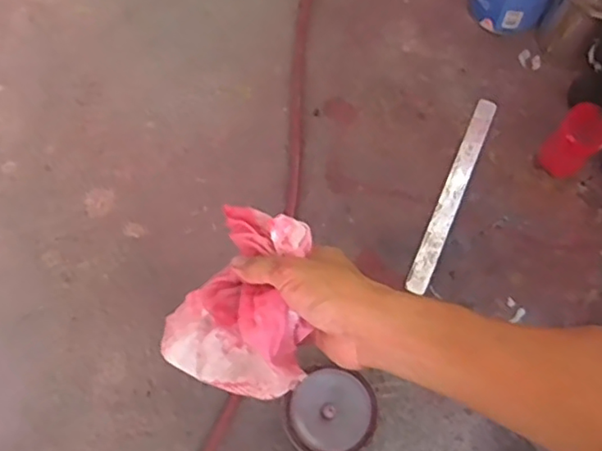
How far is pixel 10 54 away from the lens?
0.880m

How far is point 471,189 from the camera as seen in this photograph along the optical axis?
79.2 centimetres

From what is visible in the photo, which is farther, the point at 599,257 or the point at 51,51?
the point at 51,51

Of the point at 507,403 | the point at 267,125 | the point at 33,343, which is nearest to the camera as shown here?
the point at 507,403

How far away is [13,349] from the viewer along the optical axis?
2.438 ft

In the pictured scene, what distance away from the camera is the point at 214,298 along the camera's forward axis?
517mm

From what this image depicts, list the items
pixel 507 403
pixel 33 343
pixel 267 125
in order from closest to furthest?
1. pixel 507 403
2. pixel 33 343
3. pixel 267 125

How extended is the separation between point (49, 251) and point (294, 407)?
0.370 metres

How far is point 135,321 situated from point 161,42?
40.8cm

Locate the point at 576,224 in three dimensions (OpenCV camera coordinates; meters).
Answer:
(0.349, -0.002, 0.773)

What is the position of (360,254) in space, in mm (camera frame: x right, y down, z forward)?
(75, 37, 764)

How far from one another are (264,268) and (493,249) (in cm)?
40.3

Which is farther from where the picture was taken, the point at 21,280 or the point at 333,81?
the point at 333,81

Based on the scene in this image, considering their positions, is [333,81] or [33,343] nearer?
[33,343]

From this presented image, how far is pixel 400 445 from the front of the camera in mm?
691

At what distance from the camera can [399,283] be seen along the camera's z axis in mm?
753

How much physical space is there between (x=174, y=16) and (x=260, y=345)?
59.8cm

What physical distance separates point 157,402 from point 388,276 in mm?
314

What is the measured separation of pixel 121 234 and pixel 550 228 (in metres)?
0.548

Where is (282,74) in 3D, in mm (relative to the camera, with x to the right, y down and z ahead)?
(-26, -214, 861)

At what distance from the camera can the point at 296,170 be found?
31.52 inches

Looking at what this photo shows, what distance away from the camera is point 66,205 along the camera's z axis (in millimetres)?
798

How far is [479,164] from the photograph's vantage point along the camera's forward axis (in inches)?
31.41
